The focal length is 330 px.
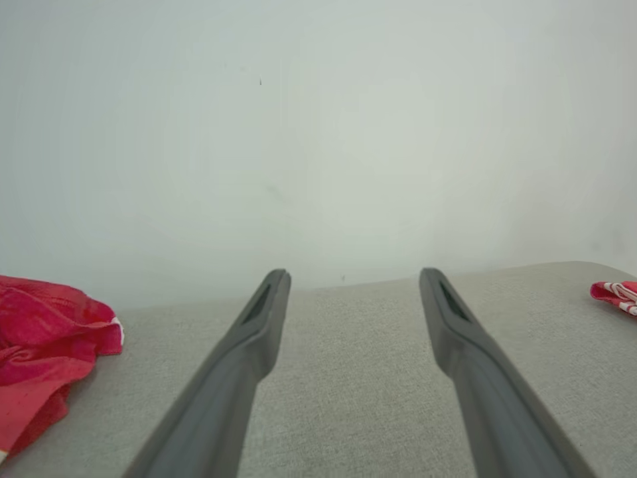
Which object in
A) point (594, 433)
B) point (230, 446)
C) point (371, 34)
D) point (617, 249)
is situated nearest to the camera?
point (230, 446)

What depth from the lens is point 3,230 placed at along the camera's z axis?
0.473 meters

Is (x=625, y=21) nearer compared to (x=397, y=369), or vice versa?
(x=397, y=369)

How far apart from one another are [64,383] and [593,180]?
1011 millimetres

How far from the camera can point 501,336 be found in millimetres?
320

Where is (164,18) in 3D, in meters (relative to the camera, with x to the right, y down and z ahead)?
(-0.199, -0.287, 0.441)

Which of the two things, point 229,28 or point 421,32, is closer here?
point 229,28

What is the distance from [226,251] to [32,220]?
0.268 m

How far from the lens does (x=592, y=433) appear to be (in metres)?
0.214

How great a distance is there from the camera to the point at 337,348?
0.300 metres

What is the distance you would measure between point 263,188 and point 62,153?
27.1 centimetres

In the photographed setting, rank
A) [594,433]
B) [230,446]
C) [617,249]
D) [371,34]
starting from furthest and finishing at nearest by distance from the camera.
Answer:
1. [617,249]
2. [371,34]
3. [594,433]
4. [230,446]

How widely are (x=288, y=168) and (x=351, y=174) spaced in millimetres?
110

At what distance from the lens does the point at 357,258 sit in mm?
639

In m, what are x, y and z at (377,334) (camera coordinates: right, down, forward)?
(0.060, 0.097, 0.322)

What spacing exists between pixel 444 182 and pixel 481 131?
118mm

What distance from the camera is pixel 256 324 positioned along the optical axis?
0.270 feet

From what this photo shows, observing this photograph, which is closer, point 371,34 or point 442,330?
point 442,330

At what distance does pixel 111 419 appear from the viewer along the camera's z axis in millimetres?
226

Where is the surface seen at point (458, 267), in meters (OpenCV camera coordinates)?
(0.320, 0.066, 0.712)

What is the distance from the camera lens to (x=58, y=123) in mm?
449

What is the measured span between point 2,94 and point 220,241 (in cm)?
32.7

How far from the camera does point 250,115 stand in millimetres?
504
